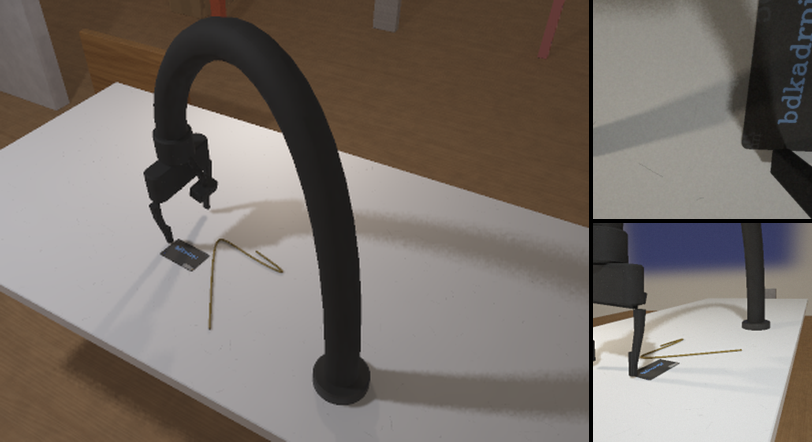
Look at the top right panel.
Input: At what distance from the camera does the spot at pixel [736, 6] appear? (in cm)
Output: 11.5
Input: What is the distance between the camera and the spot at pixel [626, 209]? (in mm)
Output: 140
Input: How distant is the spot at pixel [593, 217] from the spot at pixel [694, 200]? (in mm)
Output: 60
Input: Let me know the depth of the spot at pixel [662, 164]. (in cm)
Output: 13.3
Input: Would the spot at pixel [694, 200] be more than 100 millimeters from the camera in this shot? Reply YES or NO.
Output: YES.
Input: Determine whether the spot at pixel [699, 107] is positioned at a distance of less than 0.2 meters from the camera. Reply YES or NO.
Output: YES.
